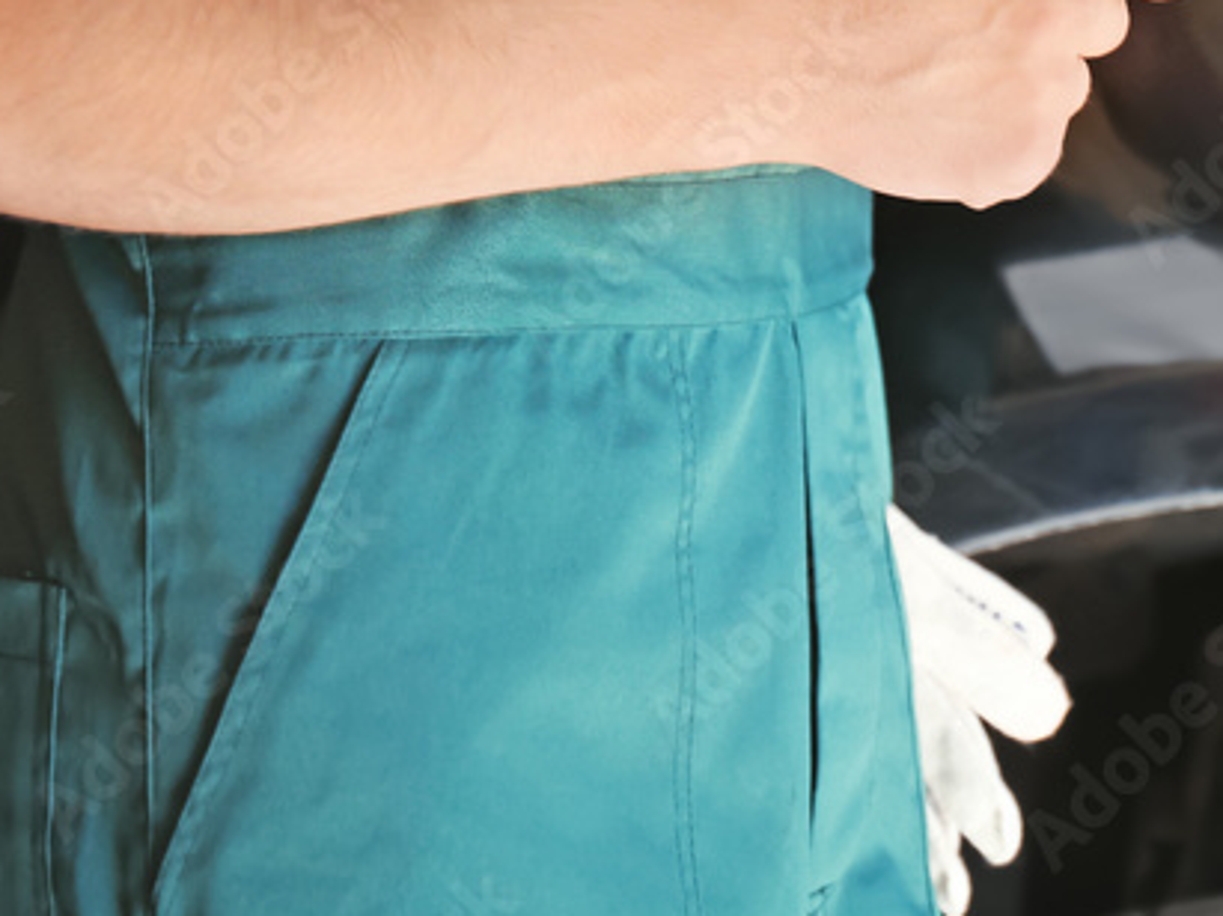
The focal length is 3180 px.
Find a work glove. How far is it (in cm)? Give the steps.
Location: (971, 697)
Edge pixels: (959, 551), (965, 914)
Span in pixels = √((965 - 959)² + (914 - 551)²) = 363 px
True span ≈ 10.8 cm
Distance = focal length × true span / span in pixels = 3180 × 10.8 / 363 = 94.6 cm
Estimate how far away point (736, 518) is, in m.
0.80
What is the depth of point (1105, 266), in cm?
97.2
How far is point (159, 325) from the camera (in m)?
0.77
